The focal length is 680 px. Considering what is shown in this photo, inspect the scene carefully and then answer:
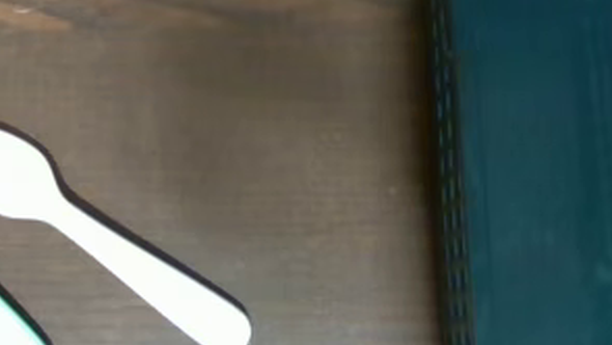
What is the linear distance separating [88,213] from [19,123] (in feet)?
0.176

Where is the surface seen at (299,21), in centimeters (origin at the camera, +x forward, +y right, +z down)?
(32.8, -0.4, -7.1)

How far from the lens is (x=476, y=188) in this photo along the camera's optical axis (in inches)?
9.27

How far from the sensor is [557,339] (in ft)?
1.011

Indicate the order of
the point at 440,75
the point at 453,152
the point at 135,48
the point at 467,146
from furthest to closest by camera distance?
the point at 135,48, the point at 440,75, the point at 453,152, the point at 467,146

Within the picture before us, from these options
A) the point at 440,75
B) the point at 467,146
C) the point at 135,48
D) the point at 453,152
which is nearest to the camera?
the point at 467,146

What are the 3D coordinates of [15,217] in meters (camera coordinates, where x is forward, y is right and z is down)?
(0.298, -0.134, 0.020)

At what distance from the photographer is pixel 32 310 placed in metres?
0.292

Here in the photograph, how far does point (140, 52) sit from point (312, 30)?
82 mm

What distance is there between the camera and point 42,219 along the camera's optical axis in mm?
299

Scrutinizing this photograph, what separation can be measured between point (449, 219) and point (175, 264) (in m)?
0.122

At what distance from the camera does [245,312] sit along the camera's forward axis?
300 mm

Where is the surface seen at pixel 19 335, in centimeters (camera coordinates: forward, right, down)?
(28.6, -12.8, 7.2)

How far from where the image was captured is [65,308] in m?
0.294

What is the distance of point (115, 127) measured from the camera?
31.1 centimetres

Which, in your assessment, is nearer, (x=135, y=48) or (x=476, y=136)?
(x=476, y=136)

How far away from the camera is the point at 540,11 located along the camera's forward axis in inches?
13.22

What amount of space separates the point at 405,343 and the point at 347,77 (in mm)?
126

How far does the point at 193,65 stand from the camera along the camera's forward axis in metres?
0.319

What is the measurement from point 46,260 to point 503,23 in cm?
24.0

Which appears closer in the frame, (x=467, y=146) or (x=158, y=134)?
(x=467, y=146)

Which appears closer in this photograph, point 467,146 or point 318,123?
point 467,146

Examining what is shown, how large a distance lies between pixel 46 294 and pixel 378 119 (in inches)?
6.81
